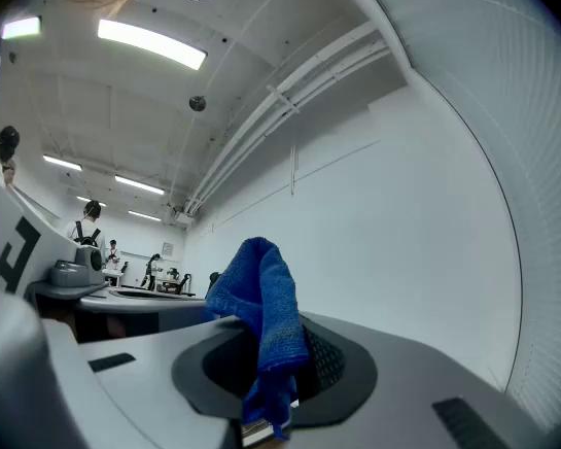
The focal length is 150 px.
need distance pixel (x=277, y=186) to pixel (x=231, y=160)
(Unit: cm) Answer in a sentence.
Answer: I get 77 cm.
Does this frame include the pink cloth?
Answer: no
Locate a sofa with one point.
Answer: I don't see the sofa anywhere in the frame.
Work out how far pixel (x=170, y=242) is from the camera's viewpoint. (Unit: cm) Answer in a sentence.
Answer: I'd estimate 449 cm.
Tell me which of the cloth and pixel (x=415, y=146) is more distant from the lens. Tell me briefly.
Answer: Pixel (x=415, y=146), by depth.
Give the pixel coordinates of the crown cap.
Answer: I can't see the crown cap here.
